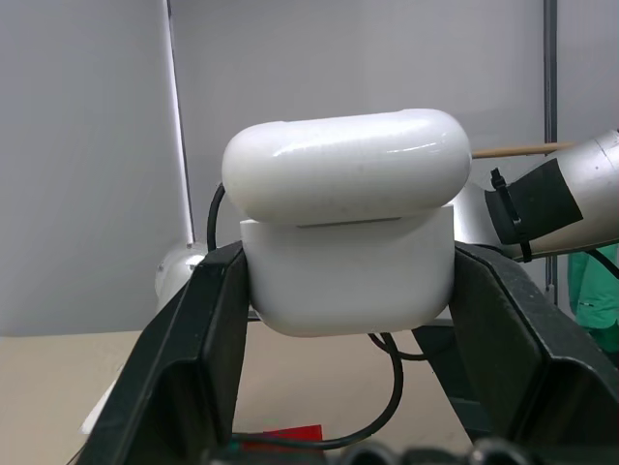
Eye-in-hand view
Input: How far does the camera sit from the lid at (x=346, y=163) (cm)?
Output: It's 7.2 cm away.
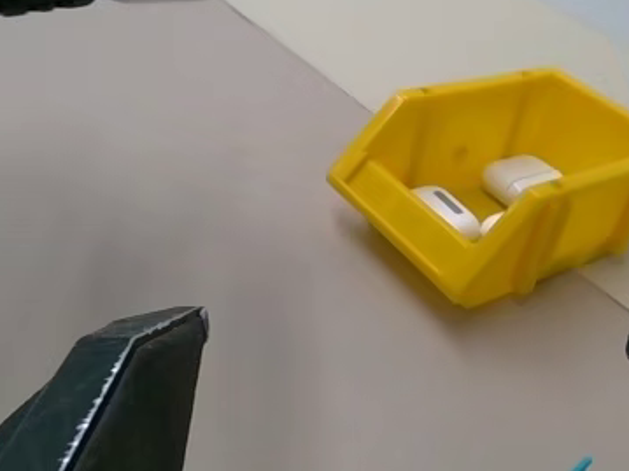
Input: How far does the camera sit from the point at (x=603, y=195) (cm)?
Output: It's 35.9 cm away.
